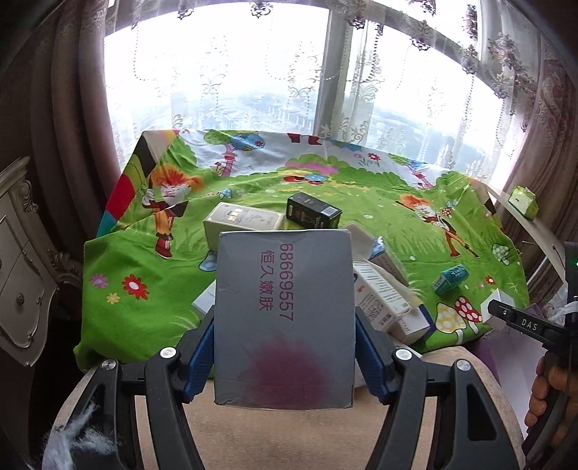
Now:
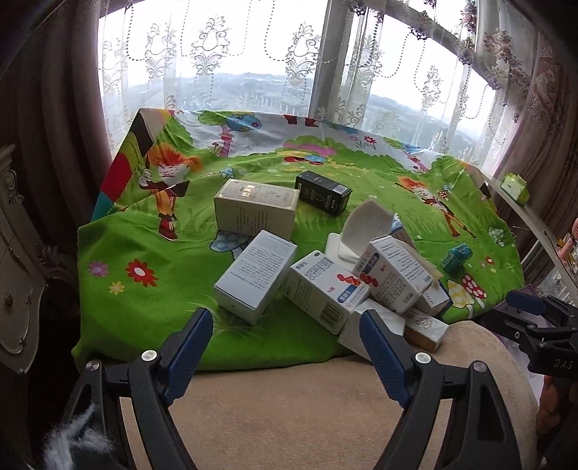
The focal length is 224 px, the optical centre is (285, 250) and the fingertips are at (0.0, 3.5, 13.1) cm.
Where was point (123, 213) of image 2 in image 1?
[124, 231]
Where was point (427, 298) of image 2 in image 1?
[403, 324]
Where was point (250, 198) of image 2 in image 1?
[235, 222]
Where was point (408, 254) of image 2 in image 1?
[385, 281]
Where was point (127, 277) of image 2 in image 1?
[122, 289]
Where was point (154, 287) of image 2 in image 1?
[145, 301]
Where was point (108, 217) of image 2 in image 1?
[110, 235]
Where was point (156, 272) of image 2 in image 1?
[149, 287]
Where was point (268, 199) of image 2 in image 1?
[252, 223]
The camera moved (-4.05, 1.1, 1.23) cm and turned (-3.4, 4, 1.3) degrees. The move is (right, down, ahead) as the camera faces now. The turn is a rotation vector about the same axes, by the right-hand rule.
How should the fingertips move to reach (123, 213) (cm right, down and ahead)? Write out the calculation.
In image 1: (124, 231)
Lens distortion: too large to triangulate
Depth by eye ≈ 21.3 cm
Right of the camera ≈ -19.2 cm
Down from the camera ≈ -4.4 cm
Offset = (right, down, depth) - fingertips = (-19.2, -4.4, 21.3) - (0.0, 3.5, 13.1) = (-19.2, -7.9, 8.2) cm
Between the fingers? no
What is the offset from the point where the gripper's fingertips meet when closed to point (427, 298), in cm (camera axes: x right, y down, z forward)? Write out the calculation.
In image 1: (403, 324)
Lens distortion: too large to triangulate
Depth by eye ≈ 18.8 cm
Right of the camera ≈ 14.3 cm
Down from the camera ≈ 4.8 cm
Offset = (right, down, depth) - fingertips = (14.3, 4.8, 18.8) - (0.0, 3.5, 13.1) = (14.3, 1.3, 5.7) cm
Between the fingers? no
